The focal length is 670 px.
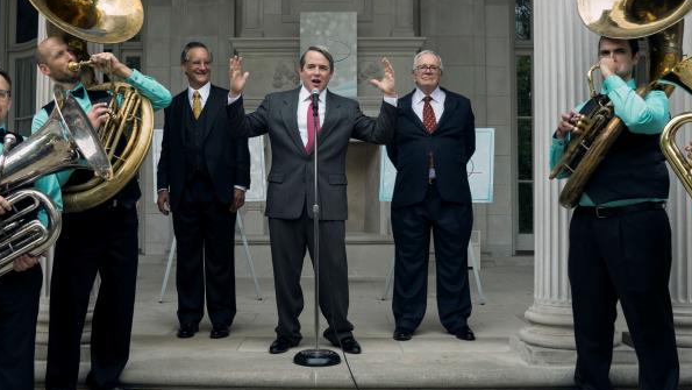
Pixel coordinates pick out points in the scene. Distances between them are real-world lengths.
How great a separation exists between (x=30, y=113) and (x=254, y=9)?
13.8ft

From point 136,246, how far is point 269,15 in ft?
21.7

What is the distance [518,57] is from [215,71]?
470 cm

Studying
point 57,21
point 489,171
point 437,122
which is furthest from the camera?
point 489,171

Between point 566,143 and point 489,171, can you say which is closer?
point 566,143

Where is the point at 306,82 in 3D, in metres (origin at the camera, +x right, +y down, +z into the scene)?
(-0.25, -0.70, 4.20)

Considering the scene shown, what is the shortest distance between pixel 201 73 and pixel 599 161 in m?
2.68

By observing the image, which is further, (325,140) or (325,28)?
(325,28)

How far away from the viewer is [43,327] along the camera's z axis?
407 cm

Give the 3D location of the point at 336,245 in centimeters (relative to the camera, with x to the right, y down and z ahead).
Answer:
(-7, 33, 442)

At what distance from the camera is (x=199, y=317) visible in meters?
4.77

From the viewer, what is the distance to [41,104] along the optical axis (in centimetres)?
417

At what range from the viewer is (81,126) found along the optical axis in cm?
291

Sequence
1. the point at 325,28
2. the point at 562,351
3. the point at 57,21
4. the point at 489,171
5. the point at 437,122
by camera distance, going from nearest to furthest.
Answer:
1. the point at 57,21
2. the point at 562,351
3. the point at 437,122
4. the point at 489,171
5. the point at 325,28

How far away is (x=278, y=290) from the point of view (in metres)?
4.33

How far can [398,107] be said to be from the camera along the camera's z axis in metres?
4.90

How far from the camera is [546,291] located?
4167 millimetres

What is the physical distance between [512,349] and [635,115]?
1.87 meters

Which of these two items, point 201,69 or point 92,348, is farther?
point 201,69

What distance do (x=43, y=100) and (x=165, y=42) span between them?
620 cm

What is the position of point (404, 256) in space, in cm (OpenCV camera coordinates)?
(42, 45, 495)

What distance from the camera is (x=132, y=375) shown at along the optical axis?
372 centimetres

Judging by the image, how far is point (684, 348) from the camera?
3.98m
